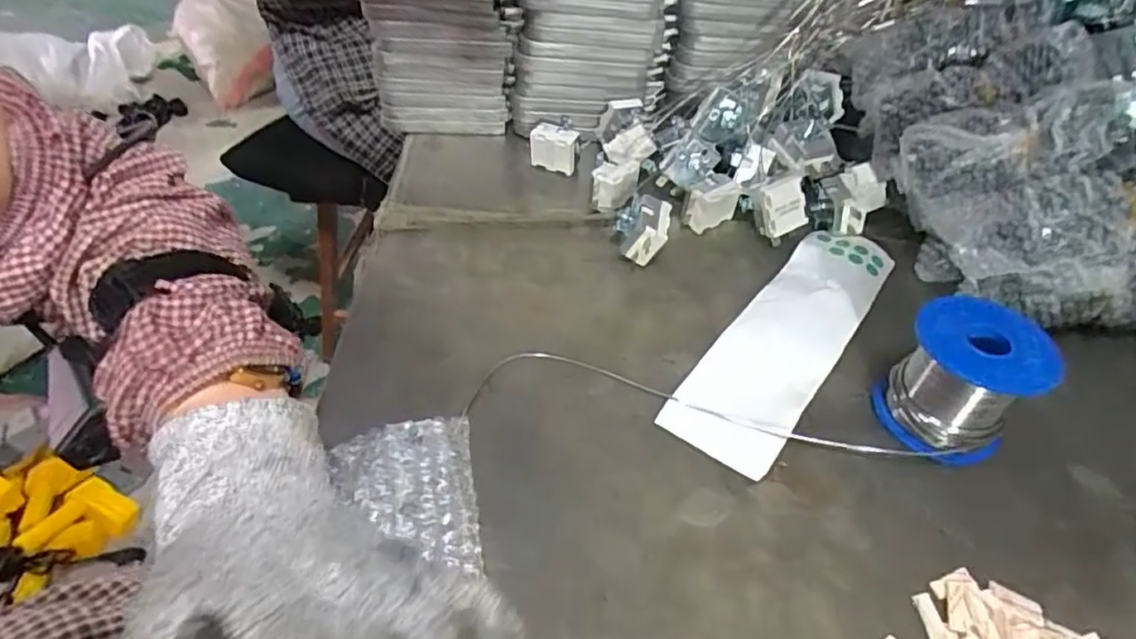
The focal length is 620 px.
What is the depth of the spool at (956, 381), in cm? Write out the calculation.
Edge pixels: (1022, 314), (899, 441)
Physical span ~ 9.0 cm
Span in the image = sqrt((1022 - 899)**2 + (441 - 314)**2) = 177 px
Depth = focal length * physical span / span in the image = 620 * 9.0 / 177 = 31.5 cm
